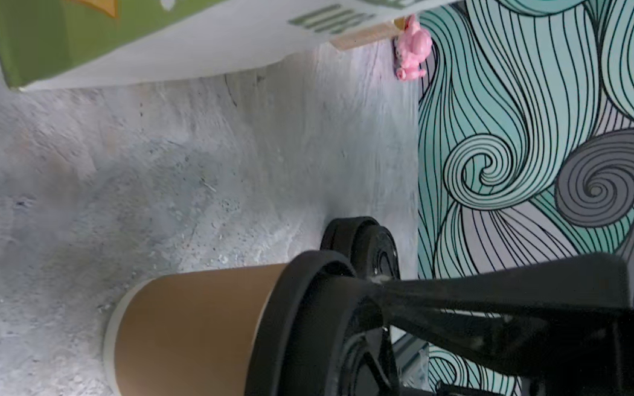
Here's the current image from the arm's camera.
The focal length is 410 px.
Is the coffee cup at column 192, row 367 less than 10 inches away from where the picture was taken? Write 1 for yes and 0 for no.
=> 1
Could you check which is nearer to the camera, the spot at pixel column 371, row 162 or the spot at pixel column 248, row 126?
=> The spot at pixel column 248, row 126.
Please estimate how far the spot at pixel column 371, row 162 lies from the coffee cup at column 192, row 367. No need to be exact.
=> 15 inches.
